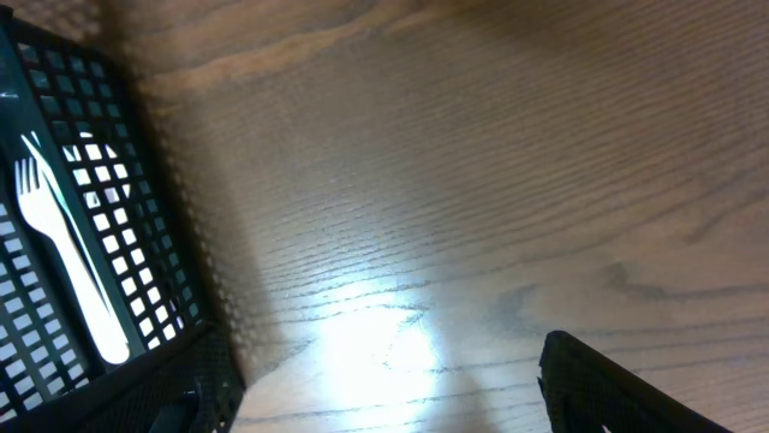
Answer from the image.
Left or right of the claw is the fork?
left
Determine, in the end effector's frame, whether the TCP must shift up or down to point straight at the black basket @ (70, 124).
up
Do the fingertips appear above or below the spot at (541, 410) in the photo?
above
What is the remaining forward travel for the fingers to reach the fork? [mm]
169
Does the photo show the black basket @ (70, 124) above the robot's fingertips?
yep
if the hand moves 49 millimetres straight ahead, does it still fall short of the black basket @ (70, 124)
yep
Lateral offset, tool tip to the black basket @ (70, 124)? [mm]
left by 158
